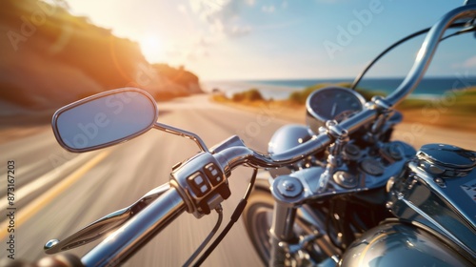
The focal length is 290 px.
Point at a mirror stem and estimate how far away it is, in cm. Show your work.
Pixel: (182, 134)
Endpoints: (155, 123), (208, 151)
Span in the image = sqrt((208 - 155)**2 + (151 - 123)**2) = 60 px
Actual span ~ 6.9 cm
Distance = focal length * actual span / span in the image = 290 * 6.9 / 60 = 33.4 cm
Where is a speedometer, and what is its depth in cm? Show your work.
Pixel: (331, 105)
Endpoints: (307, 113), (363, 97)
Span in the image = sqrt((363 - 307)**2 + (113 - 97)**2) = 58 px
Actual span ~ 11.3 cm
Distance = focal length * actual span / span in the image = 290 * 11.3 / 58 = 56.5 cm
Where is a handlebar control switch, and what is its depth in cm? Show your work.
Pixel: (201, 183)
Endpoints: (191, 157), (209, 212)
Span in the image = sqrt((209 - 191)**2 + (212 - 157)**2) = 58 px
Actual span ~ 5.5 cm
Distance = focal length * actual span / span in the image = 290 * 5.5 / 58 = 27.5 cm
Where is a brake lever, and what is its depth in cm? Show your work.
Pixel: (104, 224)
Endpoints: (46, 253), (169, 187)
Span in the image = sqrt((169 - 46)**2 + (253 - 187)**2) = 140 px
Actual span ~ 15.3 cm
Distance = focal length * actual span / span in the image = 290 * 15.3 / 140 = 31.7 cm
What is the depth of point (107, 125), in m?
0.335
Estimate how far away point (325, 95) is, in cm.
57.9
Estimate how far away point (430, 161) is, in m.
0.349
